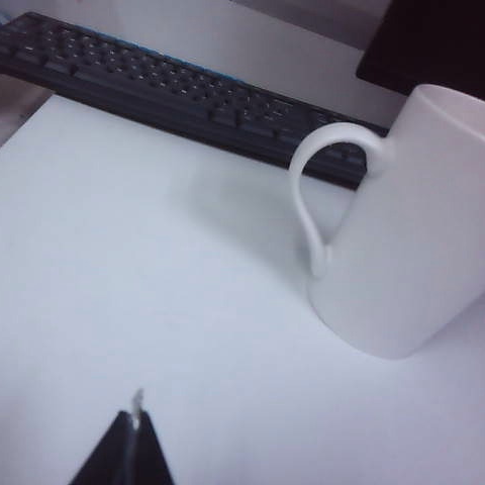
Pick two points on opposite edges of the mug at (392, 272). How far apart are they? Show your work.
True size ≈ 12.2 cm
Edges: (392, 126), (392, 358)
Size in pixels = 358 - 126 = 232 px
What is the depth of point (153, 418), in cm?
18.2
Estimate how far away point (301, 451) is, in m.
0.191
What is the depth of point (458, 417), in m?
0.232
